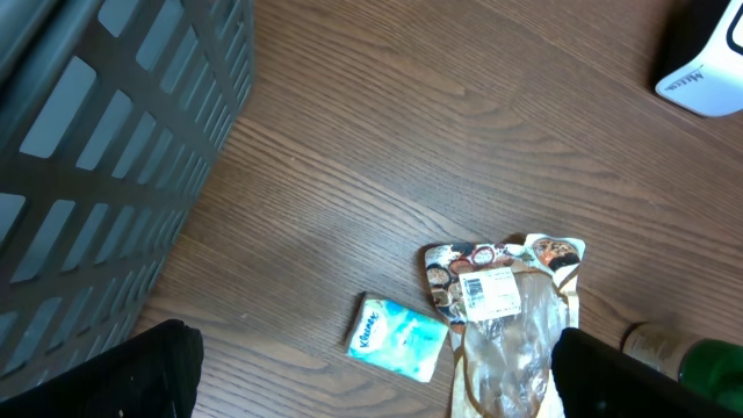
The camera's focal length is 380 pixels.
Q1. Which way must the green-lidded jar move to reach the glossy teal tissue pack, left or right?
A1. Left.

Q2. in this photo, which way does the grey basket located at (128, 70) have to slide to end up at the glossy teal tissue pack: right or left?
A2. Right.

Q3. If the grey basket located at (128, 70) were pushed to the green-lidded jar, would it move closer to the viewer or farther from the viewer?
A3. Farther.

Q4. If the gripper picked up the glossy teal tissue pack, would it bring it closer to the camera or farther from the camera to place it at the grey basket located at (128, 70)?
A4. Closer.

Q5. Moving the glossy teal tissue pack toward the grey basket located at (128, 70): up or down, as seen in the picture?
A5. Up.

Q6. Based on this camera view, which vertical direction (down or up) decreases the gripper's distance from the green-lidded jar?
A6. Down.

